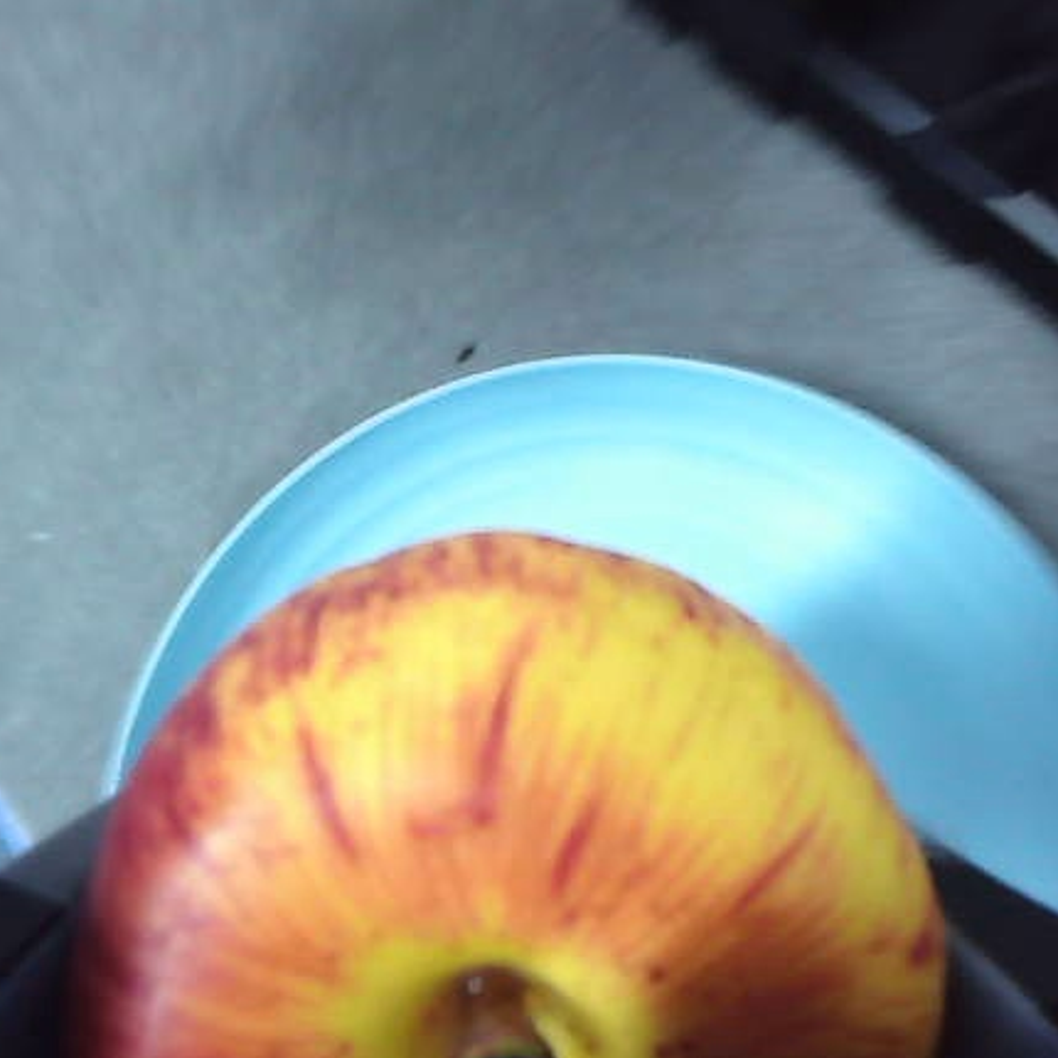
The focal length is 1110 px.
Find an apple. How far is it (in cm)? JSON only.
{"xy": [503, 798], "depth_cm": 7.5}
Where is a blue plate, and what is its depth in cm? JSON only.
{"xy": [982, 687], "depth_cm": 21.5}
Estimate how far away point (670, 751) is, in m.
0.077
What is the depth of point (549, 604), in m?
0.082
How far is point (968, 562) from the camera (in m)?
0.214
